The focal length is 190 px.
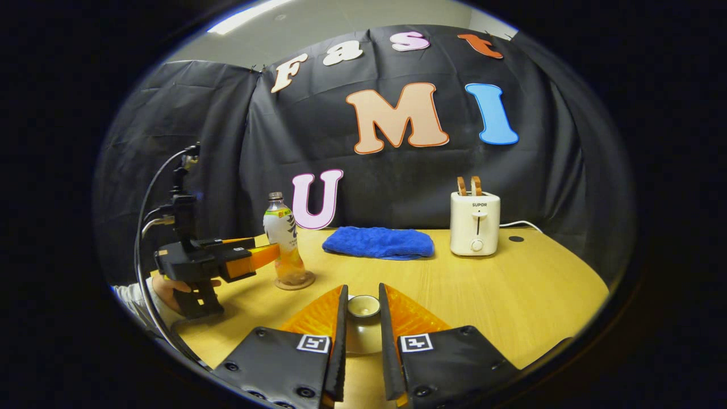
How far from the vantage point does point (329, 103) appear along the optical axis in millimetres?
735

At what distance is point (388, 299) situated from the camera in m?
0.12

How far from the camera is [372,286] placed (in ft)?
1.08

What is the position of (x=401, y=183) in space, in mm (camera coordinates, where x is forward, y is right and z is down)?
(704, 144, -123)

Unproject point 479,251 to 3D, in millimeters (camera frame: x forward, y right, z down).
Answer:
(369, 281, 116)

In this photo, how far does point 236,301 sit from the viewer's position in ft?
0.79

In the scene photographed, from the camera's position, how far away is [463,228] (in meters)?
0.39

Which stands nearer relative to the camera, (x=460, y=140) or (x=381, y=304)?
(x=381, y=304)

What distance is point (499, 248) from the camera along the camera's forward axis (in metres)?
0.40

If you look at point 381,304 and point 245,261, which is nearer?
point 381,304

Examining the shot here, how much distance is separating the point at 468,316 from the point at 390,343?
21.8 cm

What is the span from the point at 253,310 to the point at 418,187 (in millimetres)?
679

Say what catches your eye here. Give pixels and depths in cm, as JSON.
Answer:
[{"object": "teacup lid", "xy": [364, 307], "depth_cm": 12.3}]

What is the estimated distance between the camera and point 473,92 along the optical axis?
471mm

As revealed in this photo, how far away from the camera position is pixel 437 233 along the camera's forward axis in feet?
2.06

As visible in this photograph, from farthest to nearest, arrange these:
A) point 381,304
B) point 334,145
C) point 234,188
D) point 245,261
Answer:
point 234,188
point 334,145
point 245,261
point 381,304

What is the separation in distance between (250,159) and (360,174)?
2.601 ft

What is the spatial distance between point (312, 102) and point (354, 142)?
402 millimetres
